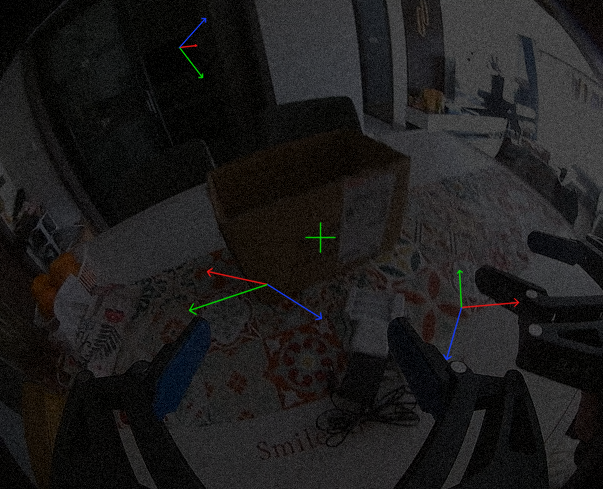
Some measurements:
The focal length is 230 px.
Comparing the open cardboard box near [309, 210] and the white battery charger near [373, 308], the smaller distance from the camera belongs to the open cardboard box.
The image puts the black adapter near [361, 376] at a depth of 21.6cm.
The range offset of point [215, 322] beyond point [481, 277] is 20.5cm.
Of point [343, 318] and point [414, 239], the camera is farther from point [414, 239].
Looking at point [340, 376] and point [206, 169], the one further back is point [206, 169].
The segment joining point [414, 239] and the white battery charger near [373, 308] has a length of 15.9cm.
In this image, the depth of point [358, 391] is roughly 20.6cm.
